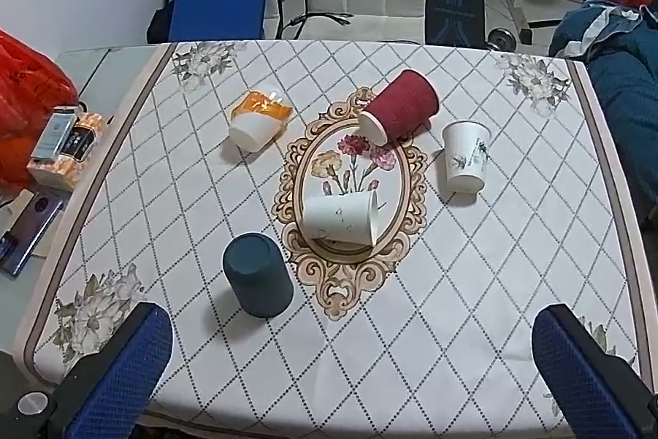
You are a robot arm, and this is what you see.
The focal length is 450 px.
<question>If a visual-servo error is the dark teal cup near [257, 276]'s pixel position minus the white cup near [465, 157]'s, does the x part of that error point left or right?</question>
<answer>Left</answer>
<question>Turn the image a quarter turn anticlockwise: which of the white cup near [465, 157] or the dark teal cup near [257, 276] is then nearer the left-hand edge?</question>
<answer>The white cup</answer>
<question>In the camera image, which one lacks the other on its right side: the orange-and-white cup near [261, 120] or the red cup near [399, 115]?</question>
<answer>The red cup</answer>
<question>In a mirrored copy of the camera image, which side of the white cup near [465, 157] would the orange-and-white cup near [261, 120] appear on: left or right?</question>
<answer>Right</answer>
